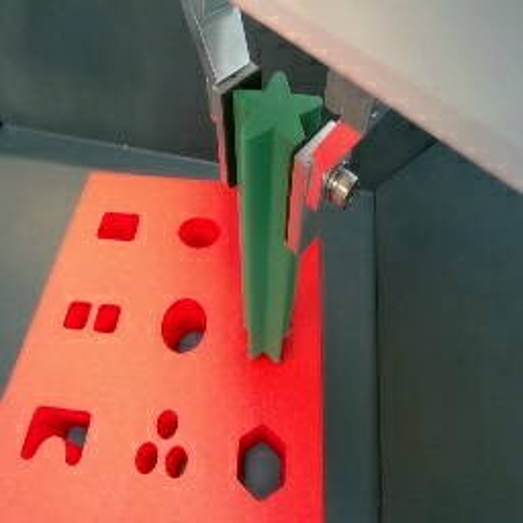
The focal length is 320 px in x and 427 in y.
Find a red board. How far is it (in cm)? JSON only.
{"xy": [141, 264], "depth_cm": 27.5}
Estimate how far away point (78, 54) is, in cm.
35.3
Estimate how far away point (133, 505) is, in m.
0.200
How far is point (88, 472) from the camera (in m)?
0.207
